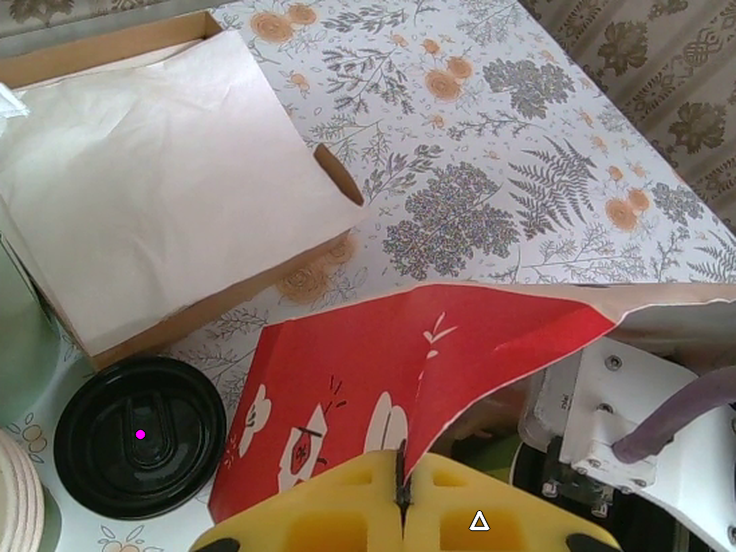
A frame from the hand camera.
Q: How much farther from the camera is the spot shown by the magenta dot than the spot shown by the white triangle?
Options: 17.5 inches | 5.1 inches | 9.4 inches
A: 9.4 inches
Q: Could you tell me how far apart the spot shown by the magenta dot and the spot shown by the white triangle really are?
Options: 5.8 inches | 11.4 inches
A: 11.4 inches
